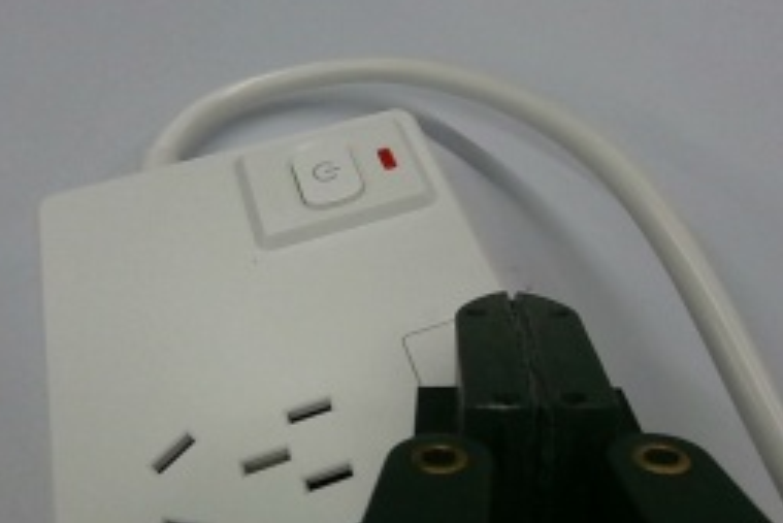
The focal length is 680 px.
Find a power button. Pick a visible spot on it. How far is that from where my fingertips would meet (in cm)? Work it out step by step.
Where the fingertips would meet: at (507, 345), depth ≈ 11.2 cm
Power button: at (329, 181), depth ≈ 14.2 cm
Forward = object depth − fingertip depth = 14.2 − 11.2 = 3.0 cm
Right of the fingertips ≈ -3.5 cm
Down from the fingertips ≈ -3.3 cm
Distance = √(forward² + right² + down²) = √(3.0² + (-3.5)² + (-3.3)²) = 5.7 cm
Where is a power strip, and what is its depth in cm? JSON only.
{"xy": [264, 270], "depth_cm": 13.2}
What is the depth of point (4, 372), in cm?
14.6
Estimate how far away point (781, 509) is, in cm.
12.9
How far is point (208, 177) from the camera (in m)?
0.146
